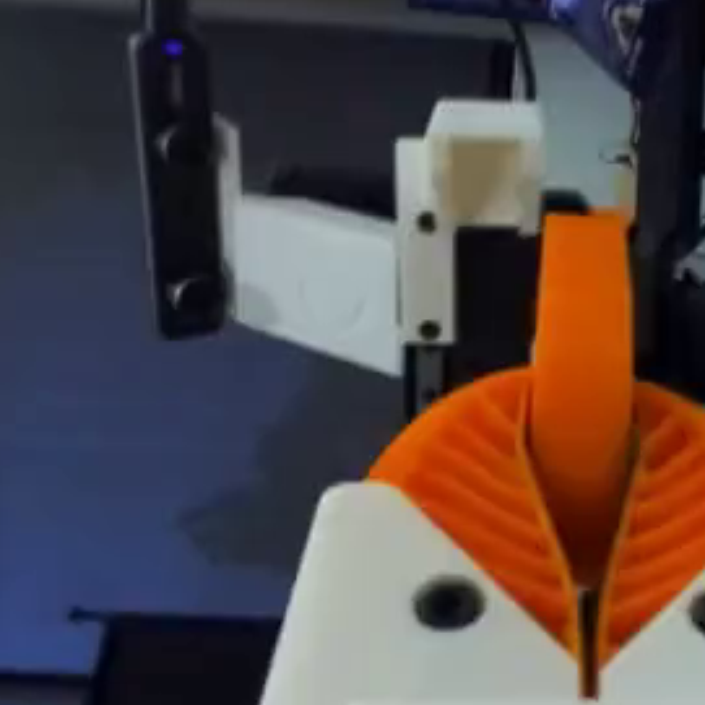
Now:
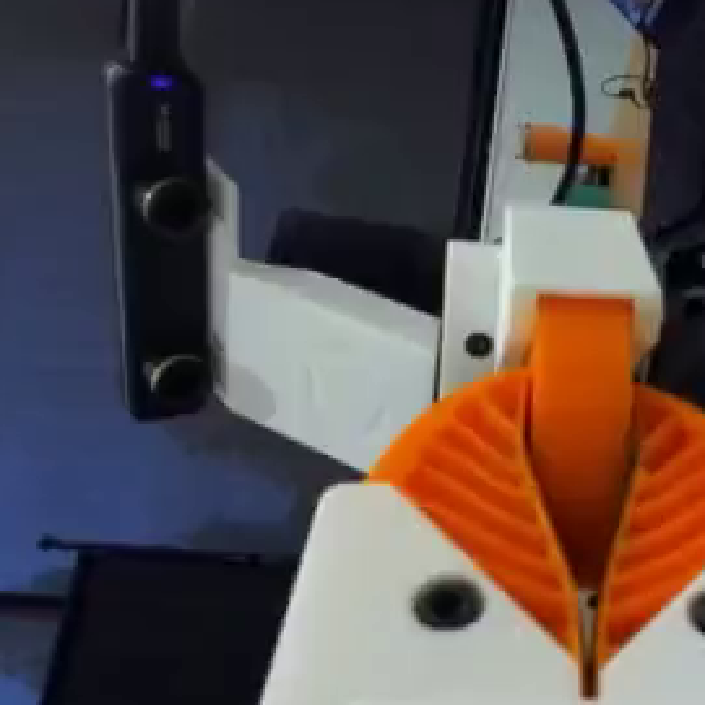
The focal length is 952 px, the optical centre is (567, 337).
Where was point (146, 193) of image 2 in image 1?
[164, 138]
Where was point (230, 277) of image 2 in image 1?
[235, 206]
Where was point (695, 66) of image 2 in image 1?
[668, 105]
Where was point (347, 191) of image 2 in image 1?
hidden
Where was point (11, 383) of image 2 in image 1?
[41, 467]
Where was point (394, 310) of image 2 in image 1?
[369, 223]
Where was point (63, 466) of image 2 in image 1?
[90, 546]
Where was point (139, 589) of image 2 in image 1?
[164, 657]
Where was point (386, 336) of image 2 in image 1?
[360, 238]
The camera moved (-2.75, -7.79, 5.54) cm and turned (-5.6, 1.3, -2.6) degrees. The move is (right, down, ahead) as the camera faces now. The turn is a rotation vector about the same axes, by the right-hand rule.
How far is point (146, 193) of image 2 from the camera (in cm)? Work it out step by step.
Same point in image 1: (164, 138)
Lens distortion: small
Corrected for the turn = (164, 138) rotated by (5.6, -1.3, 2.6) degrees = (139, 17)
Shift in y = 17 − 193 = -176 px
Pixels from centre = 17 − 337 = -320 px
Depth = (focal length × move down − pixels from centre × move ahead) ÷ shift = (952 × (-7.79) − (-320) × 5.54) ÷ (-176) = (-7416.08 − (-1772.8)) ÷ (-176) = -5643.28 ÷ (-176) = 32.1 cm
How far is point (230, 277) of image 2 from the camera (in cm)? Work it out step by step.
Same point in image 1: (235, 206)
Lens distortion: small
Corrected for the turn = (235, 206) rotated by (5.6, -1.3, 2.6) degrees = (212, 92)
Shift in y = 92 − 277 = -185 px
Pixels from centre = 92 − 337 = -245 px
Depth = (focal length × move down − pixels from centre × move ahead) ÷ shift = (952 × (-7.79) − (-245) × 5.54) ÷ (-185) = (-7416.08 − (-1357.3)) ÷ (-185) = -6058.78 ÷ (-185) = 32.8 cm
